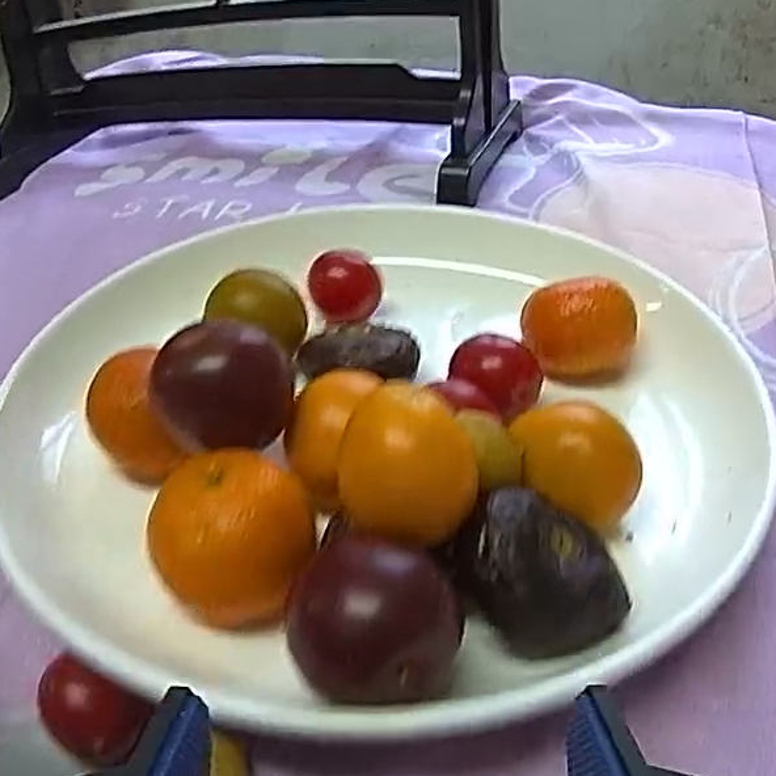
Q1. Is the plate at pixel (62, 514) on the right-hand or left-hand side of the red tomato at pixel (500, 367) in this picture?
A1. left

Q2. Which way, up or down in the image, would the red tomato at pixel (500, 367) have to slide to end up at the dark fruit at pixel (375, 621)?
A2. down

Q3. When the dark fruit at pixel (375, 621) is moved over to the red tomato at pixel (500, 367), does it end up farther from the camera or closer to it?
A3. farther

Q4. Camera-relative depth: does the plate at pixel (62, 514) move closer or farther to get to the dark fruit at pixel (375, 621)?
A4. closer

